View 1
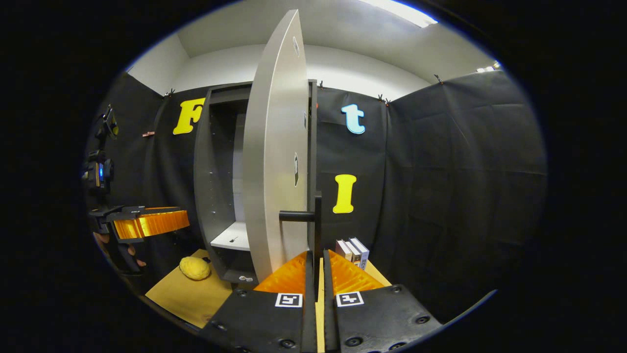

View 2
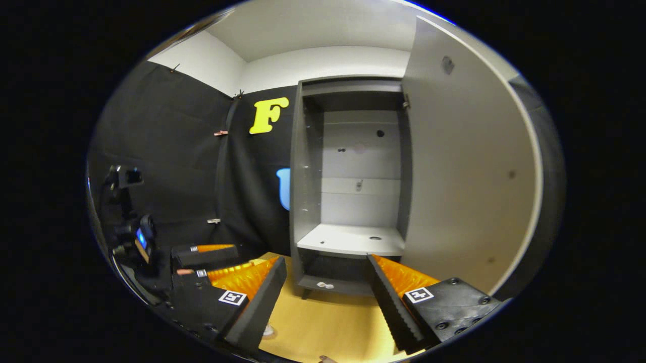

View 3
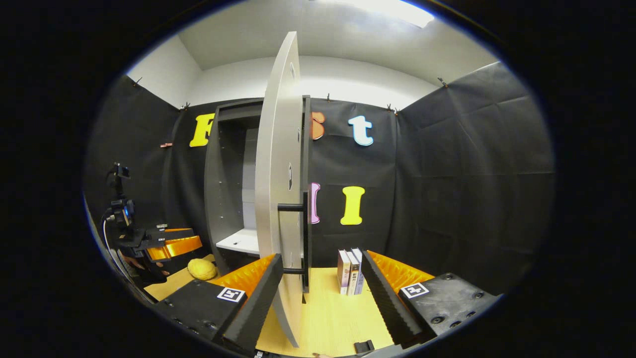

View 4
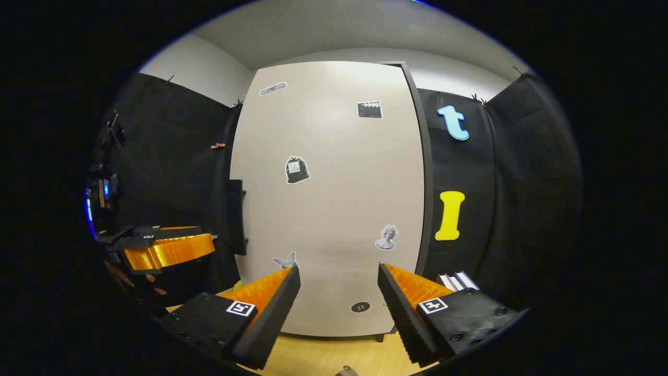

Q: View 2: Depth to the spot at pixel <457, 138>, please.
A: approximately 18.5 centimetres
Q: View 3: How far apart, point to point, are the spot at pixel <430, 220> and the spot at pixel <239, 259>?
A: approximately 104.7 centimetres
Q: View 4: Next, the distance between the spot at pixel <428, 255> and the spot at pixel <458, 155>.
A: approximately 60.4 centimetres
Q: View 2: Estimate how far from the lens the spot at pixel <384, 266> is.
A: approximately 11.3 centimetres
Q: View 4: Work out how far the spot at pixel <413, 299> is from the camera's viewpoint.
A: approximately 7.5 centimetres
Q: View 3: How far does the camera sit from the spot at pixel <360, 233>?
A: approximately 100.3 centimetres
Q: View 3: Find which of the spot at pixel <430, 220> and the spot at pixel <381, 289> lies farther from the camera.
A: the spot at pixel <430, 220>
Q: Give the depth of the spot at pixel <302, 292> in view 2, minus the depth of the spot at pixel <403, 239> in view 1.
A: -29.0 centimetres
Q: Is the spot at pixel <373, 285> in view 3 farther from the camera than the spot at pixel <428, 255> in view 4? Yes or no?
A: no
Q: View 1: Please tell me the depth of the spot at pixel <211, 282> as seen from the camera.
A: approximately 46.2 centimetres
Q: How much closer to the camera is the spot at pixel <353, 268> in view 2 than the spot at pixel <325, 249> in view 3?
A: 35.9 centimetres
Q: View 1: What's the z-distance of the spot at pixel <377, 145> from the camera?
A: approximately 103.7 centimetres
